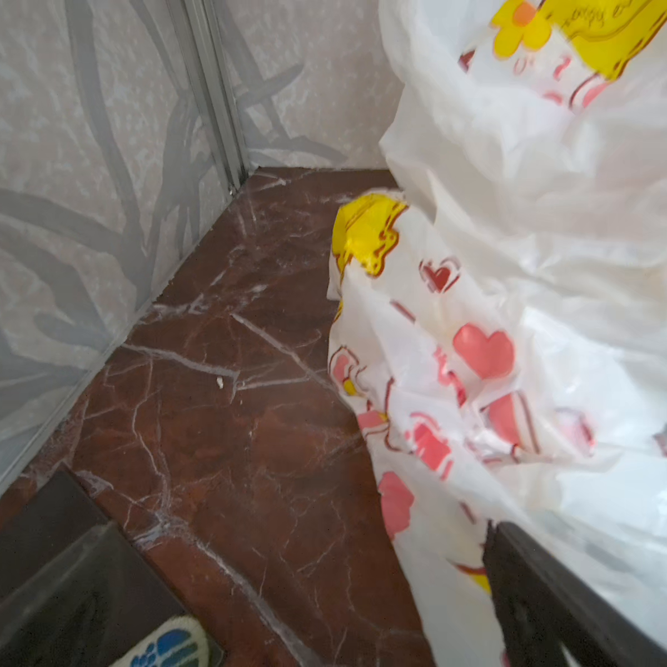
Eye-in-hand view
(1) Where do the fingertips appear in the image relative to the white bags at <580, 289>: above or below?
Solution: below
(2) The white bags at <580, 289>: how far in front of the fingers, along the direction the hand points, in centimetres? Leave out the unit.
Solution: 5.5
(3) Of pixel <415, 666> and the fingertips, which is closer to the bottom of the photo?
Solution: pixel <415, 666>
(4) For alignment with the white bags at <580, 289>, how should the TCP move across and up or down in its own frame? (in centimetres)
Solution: right by 9.3; up by 4.3
